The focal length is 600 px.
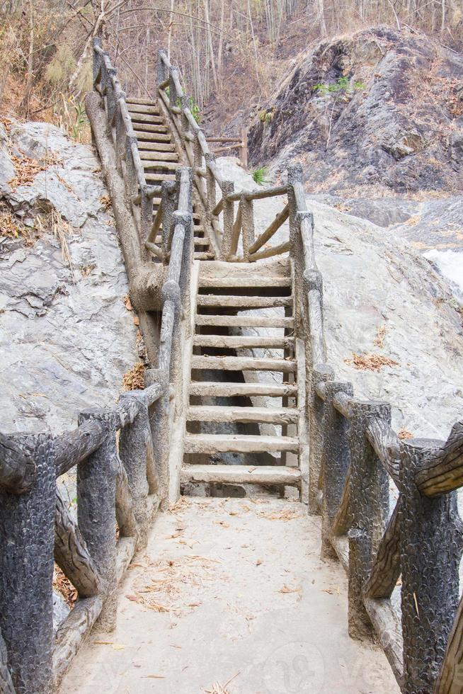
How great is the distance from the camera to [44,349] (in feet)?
23.3

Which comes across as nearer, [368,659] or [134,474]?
[368,659]

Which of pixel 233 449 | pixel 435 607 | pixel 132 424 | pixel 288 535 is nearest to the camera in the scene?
pixel 435 607

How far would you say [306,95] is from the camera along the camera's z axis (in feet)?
72.0

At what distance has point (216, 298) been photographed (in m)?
6.54

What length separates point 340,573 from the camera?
351cm

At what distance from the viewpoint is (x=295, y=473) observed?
5.12 meters

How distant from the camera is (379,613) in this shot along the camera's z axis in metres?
2.42

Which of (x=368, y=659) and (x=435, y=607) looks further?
(x=368, y=659)

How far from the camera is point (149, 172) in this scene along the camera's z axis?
9734 millimetres

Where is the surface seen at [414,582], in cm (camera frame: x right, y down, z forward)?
(55, 71, 182)

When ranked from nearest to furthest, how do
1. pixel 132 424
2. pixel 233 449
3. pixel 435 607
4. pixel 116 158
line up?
pixel 435 607
pixel 132 424
pixel 233 449
pixel 116 158

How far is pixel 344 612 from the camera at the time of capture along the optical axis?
3.04 metres

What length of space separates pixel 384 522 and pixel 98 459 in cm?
130

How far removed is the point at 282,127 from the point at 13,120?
13926mm

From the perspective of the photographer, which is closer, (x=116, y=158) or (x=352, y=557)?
(x=352, y=557)

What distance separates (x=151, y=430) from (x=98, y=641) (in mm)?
1897

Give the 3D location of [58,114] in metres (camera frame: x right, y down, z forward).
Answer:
(-3.31, -4.44, 11.52)

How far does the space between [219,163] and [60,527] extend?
11.9 metres

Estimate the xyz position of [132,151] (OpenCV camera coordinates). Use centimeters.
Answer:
(-138, -271, 835)

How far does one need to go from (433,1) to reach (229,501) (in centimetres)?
2362

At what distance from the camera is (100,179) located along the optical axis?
9.57 metres

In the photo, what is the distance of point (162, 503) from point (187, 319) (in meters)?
2.13
